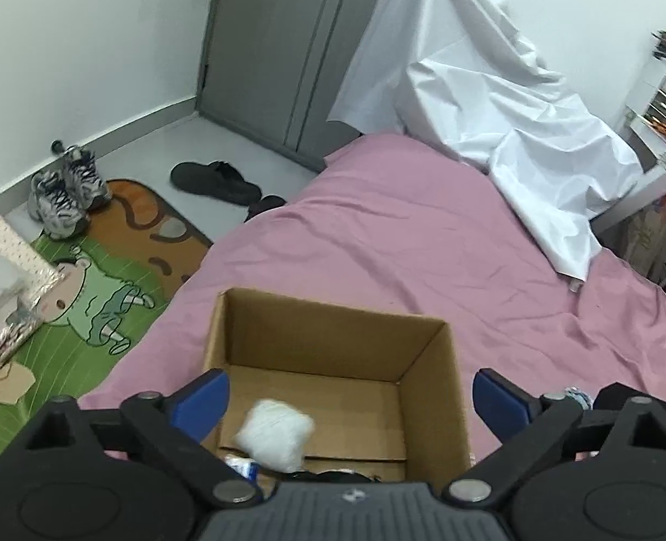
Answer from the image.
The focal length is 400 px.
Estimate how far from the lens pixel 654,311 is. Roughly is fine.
approximately 515 mm
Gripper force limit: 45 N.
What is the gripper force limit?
The gripper force limit is 45 N.
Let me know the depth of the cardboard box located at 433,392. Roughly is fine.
approximately 265 mm
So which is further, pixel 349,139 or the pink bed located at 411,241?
pixel 349,139
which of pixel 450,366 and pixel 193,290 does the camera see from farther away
pixel 193,290
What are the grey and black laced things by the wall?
A pair of sneakers
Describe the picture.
A two-fingered gripper is over an open box holding a white bundle and a few other items, on a pink-covered bed in a room with shoes and a colourful mat on the floor.
